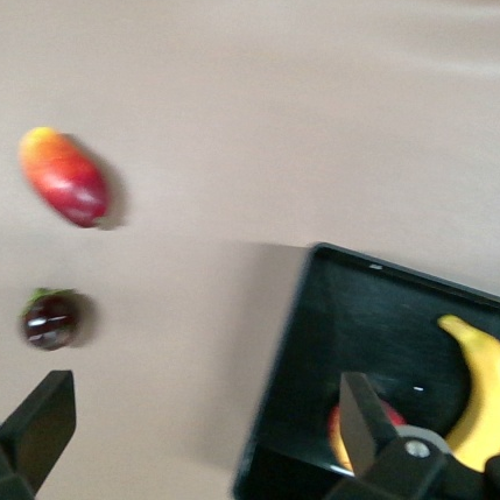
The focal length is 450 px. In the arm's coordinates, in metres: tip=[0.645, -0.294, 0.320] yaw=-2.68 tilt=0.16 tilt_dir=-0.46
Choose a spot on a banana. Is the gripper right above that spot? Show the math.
Banana: pixel (488, 391)
Where the gripper would land: (256, 293)
Offset right in the picture ≈ 0.222 m
Offset up in the picture ≈ -0.093 m
Picture right, in the arm's axes = (cos(yaw), sin(yaw)) = (cos(-2.68), sin(-2.68)) = (-0.895, -0.445)
Picture up, in the arm's axes = (-sin(yaw), cos(yaw)) = (0.445, -0.895)
Move = offset right × picture right + offset up × picture up = 0.222 × (-0.895, -0.445) + (-0.093) × (0.445, -0.895) = (-0.240, -0.016) m
Goal = tip + move = (0.645, -0.294) + (-0.240, -0.016) = (0.405, -0.310) m
Length of the move = √((-0.240)² + (-0.016)²) = 0.241 m
Lined up (within 0.02 m)? 0.241 ≥ 0.02, so no
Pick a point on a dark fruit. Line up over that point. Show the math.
Dark fruit: pixel (49, 321)
Where the gripper would land: (256, 293)
Offset right in the picture ≈ -0.210 m
Offset up in the picture ≈ -0.021 m
Picture right, in the arm's axes = (cos(yaw), sin(yaw)) = (cos(-2.68), sin(-2.68)) = (-0.895, -0.445)
Picture up, in the arm's axes = (-sin(yaw), cos(yaw)) = (0.445, -0.895)
Move = offset right × picture right + offset up × picture up = -0.210 × (-0.895, -0.445) + (-0.021) × (0.445, -0.895) = (0.179, 0.112) m
Goal = tip + move = (0.645, -0.294) + (0.179, 0.112) = (0.824, -0.182) m
Length of the move = √(0.179² + 0.112²) = 0.211 m
Lined up already (within 0.02 m)? 0.211 ≥ 0.02, so no
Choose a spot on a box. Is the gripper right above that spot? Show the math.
Box: pixel (373, 330)
Where the gripper would land: (256, 293)
Offset right in the picture ≈ 0.122 m
Offset up in the picture ≈ -0.040 m
Picture right, in the arm's axes = (cos(yaw), sin(yaw)) = (cos(-2.68), sin(-2.68)) = (-0.895, -0.445)
Picture up, in the arm's axes = (-sin(yaw), cos(yaw)) = (0.445, -0.895)
Move = offset right × picture right + offset up × picture up = 0.122 × (-0.895, -0.445) + (-0.040) × (0.445, -0.895) = (-0.127, -0.018) m
Goal = tip + move = (0.645, -0.294) + (-0.127, -0.018) = (0.518, -0.312) m
Length of the move = √((-0.127)² + (-0.018)²) = 0.128 m
Lined up (within 0.02 m)? 0.128 ≥ 0.02, so no
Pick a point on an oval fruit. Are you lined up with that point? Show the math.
Oval fruit: pixel (67, 176)
Where the gripper would land: (256, 293)
Offset right in the picture ≈ -0.185 m
Offset up in the picture ≈ 0.125 m
Picture right, in the arm's axes = (cos(yaw), sin(yaw)) = (cos(-2.68), sin(-2.68)) = (-0.895, -0.445)
Picture up, in the arm's axes = (-sin(yaw), cos(yaw)) = (0.445, -0.895)
Move = offset right × picture right + offset up × picture up = -0.185 × (-0.895, -0.445) + 0.125 × (0.445, -0.895) = (0.221, -0.030) m
Goal = tip + move = (0.645, -0.294) + (0.221, -0.030) = (0.866, -0.324) m
Length of the move = √(0.221² + (-0.030)²) = 0.223 m
Lined up (within 0.02 m)? 0.223 ≥ 0.02, so no
